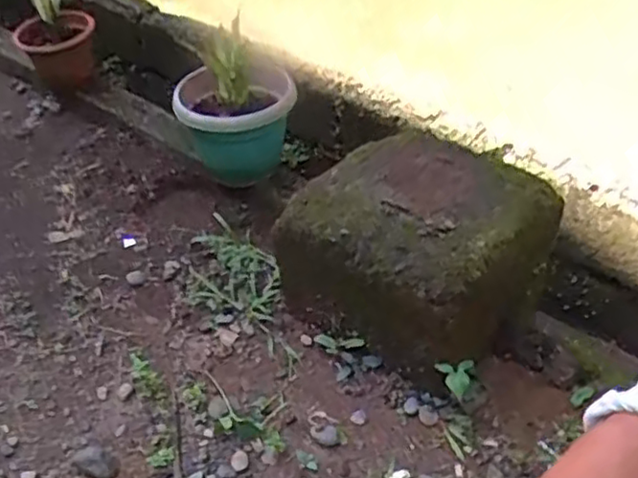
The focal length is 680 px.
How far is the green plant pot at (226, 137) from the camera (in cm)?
138.2
